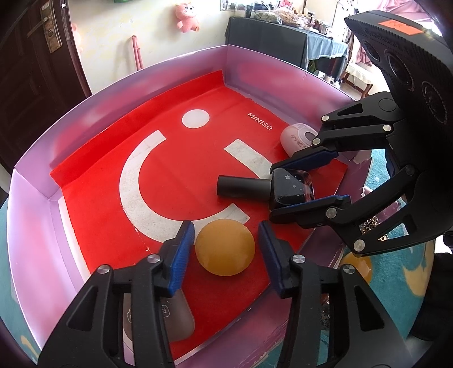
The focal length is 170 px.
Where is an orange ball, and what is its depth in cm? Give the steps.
Position in the image: (224, 244)
Opposite edges: (194, 247), (255, 247)
Size in the image = 255 - 194 = 61 px
Actual size ≈ 3.7 cm
Depth = focal length × actual size / size in the image = 170 × 3.7 / 61 = 10.3 cm
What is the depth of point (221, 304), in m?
0.094
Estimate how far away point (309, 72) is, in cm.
14.5
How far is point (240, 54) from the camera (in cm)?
18.7
